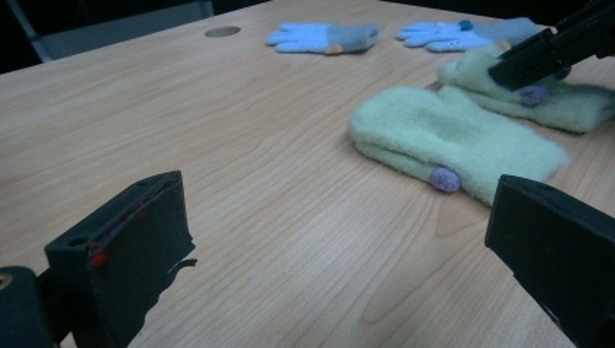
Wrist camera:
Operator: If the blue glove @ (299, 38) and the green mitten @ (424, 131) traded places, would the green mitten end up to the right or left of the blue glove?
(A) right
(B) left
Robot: B
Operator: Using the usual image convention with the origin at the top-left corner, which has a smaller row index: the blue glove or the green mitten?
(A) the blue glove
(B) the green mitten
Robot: A
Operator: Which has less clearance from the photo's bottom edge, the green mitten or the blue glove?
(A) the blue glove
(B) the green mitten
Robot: B
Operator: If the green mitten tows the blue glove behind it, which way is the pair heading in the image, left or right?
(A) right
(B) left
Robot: A
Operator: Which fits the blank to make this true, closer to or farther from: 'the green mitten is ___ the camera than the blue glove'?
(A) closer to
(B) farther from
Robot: A
